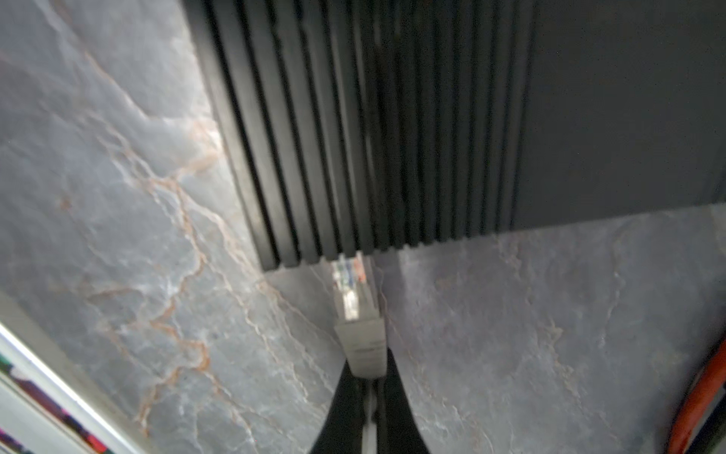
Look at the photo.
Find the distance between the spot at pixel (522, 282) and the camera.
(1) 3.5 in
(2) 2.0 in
(1) 3.5 in
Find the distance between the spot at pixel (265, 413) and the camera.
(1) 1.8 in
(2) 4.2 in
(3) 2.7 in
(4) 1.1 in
(2) 4.2 in
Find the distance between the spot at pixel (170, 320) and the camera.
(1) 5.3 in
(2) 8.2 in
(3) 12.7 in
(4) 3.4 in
(4) 3.4 in
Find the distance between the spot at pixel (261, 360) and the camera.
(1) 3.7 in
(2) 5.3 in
(1) 3.7 in
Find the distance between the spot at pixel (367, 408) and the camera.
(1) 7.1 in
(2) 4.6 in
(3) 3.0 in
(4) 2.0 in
(3) 3.0 in
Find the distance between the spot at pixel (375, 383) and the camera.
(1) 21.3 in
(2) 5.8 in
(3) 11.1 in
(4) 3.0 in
(4) 3.0 in
